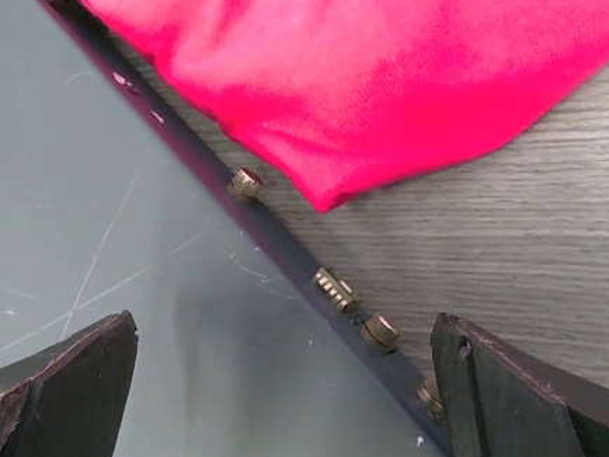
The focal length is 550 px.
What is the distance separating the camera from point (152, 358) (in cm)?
17.2

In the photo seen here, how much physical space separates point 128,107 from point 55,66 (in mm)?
41

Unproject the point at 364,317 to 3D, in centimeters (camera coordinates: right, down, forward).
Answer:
(1.9, 2.9, 17.7)

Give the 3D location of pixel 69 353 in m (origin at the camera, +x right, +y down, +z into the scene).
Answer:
(-0.047, 0.025, 0.107)

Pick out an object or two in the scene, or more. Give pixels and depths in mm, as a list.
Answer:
- red cloth [404,41]: 174 mm

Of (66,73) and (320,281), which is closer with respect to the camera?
(320,281)

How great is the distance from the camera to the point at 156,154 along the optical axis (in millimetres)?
182

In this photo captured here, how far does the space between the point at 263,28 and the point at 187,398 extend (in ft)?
0.412

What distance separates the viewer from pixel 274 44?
0.189m

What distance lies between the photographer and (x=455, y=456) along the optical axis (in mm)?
129

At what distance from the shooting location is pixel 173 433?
16.6 cm

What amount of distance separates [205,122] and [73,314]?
8.9 centimetres

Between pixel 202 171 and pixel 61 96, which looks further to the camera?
pixel 61 96

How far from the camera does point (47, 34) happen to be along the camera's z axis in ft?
0.692

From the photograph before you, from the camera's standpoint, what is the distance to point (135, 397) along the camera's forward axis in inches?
6.80

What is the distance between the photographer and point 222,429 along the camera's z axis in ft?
0.521

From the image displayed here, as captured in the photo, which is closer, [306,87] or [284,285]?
[284,285]

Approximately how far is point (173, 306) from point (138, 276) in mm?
17
